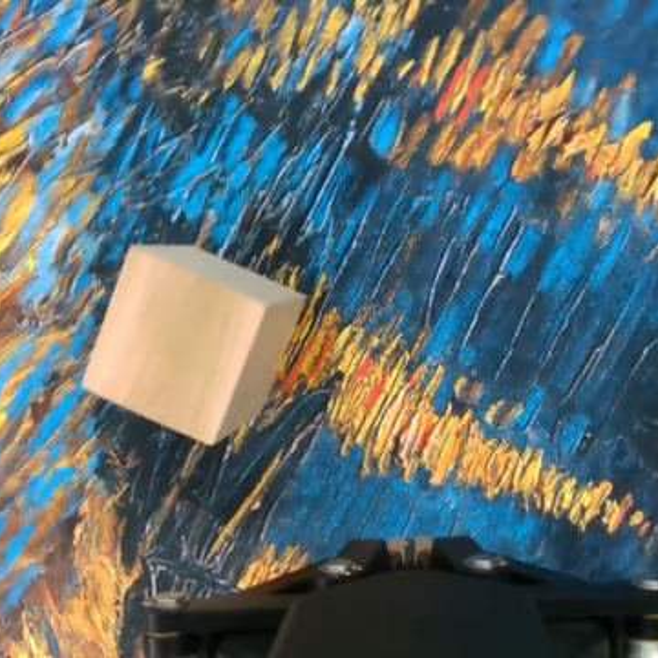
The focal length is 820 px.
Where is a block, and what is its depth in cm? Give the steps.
Position in the image: (200, 317)
Edges: (108, 308), (274, 374)
Size in the image = √((274 - 108)² + (374 - 308)²) = 179 px
True size ≈ 7.5 cm
Depth = focal length × true size / size in the image = 820 × 7.5 / 179 = 34.4 cm
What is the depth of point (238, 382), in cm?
32.4
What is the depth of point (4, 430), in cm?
40.5
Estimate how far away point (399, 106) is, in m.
0.359
